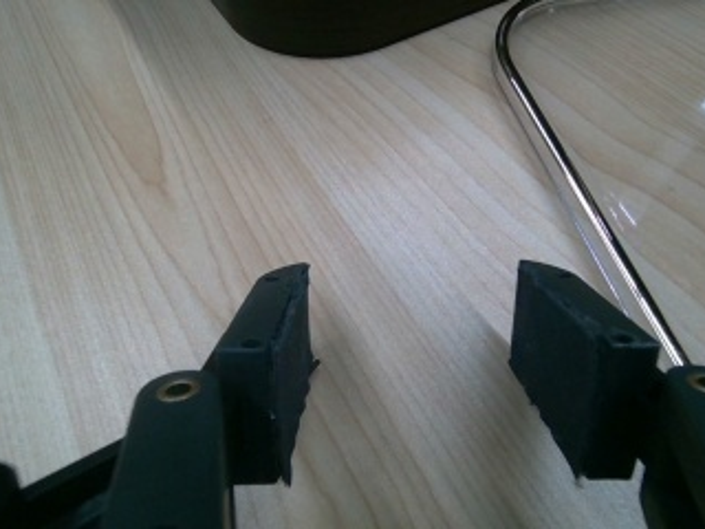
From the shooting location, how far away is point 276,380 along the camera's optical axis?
0.214 feet

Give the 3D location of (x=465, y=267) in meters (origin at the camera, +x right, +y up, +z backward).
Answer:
(0.029, -0.001, -0.120)

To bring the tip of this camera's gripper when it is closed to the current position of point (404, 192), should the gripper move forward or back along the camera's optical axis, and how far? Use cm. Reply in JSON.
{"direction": "forward", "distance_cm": 2.2}

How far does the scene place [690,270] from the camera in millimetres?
116

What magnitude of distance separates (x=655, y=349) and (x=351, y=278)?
2.80 inches

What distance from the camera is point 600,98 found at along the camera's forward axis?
0.491 feet

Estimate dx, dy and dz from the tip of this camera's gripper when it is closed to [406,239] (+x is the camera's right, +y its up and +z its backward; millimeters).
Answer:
(1, 13, -13)

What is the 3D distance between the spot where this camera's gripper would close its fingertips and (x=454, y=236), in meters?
0.023

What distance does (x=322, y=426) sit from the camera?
10.2cm

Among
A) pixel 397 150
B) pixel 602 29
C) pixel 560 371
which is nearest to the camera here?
pixel 560 371

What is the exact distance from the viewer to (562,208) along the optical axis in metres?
0.128

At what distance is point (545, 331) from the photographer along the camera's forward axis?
0.079m

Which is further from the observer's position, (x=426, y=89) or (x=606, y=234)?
(x=426, y=89)

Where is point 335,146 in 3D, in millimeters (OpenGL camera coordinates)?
(-5, 35, -145)

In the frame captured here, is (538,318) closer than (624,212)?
Yes

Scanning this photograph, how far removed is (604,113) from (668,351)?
0.260 ft

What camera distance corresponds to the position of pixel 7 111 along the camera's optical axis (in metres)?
0.160

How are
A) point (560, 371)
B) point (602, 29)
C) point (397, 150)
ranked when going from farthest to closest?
point (602, 29) → point (397, 150) → point (560, 371)

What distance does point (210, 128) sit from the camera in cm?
15.1

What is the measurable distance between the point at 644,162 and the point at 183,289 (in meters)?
0.132

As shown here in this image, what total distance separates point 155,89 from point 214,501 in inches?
5.96

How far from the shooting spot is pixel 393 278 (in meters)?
0.119

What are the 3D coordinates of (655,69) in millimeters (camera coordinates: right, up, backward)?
(102, 66, -156)

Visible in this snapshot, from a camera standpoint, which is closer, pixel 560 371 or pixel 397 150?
pixel 560 371

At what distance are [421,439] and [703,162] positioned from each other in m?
0.115

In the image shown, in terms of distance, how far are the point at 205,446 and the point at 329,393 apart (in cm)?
5.5

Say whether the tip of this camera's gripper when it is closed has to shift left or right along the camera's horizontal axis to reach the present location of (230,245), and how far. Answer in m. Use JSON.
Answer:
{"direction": "left", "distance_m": 0.045}
